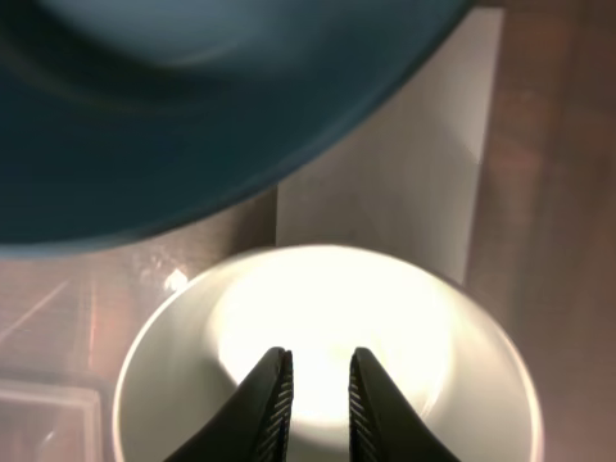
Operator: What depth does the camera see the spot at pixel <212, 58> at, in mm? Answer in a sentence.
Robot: From the viewpoint of this photo, the spot at pixel <212, 58> is 139 mm away.
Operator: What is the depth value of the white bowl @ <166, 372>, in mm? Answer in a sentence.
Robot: Seen from the camera, the white bowl @ <166, 372> lies at a depth of 149 mm.
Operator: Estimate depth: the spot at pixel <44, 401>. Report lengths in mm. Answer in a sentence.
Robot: The distance between the camera and the spot at pixel <44, 401> comes out to 183 mm.
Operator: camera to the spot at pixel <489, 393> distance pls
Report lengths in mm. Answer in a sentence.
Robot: The camera sees the spot at pixel <489, 393> at a depth of 143 mm.
